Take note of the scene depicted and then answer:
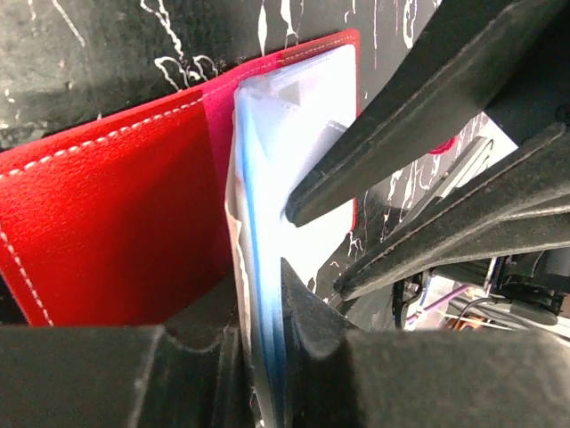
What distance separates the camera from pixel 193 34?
104 millimetres

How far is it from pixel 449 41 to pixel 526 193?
3.3 cm

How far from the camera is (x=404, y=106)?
0.083 meters

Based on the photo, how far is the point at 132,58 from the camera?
91 millimetres

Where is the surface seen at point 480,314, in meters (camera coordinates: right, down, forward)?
(0.348, 0.179, 0.696)

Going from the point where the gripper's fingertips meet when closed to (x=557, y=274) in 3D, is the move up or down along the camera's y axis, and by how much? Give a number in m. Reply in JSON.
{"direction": "down", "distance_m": 0.034}

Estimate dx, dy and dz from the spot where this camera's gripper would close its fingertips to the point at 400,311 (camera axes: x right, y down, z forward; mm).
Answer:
(118, 73, 218)

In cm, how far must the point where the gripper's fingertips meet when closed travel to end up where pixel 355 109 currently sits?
9.8

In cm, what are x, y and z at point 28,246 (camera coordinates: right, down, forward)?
(-5.5, 0.7, 7.9)

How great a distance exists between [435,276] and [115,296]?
0.432 meters

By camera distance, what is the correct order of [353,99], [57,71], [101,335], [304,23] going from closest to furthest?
[101,335] → [57,71] → [304,23] → [353,99]

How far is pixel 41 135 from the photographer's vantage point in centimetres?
7.8

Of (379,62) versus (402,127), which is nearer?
(402,127)

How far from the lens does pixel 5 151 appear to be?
7.3cm

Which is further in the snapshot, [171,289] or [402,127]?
[171,289]

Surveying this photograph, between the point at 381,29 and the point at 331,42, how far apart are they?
0.056 meters

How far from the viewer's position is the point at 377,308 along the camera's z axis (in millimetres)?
337

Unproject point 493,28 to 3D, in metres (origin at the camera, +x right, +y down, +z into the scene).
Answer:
(0.041, -0.036, 0.076)

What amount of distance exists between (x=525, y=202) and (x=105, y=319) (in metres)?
0.103

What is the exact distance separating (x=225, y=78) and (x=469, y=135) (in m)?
0.448

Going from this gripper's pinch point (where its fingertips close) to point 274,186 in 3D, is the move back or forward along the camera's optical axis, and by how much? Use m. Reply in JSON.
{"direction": "back", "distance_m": 0.045}

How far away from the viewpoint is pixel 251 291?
0.091 metres

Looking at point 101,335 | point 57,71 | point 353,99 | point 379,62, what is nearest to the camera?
point 101,335

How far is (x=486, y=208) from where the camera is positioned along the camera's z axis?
0.078m

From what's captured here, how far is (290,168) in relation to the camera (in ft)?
0.365

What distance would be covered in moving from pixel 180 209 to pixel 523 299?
374 mm

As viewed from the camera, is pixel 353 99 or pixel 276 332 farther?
pixel 353 99
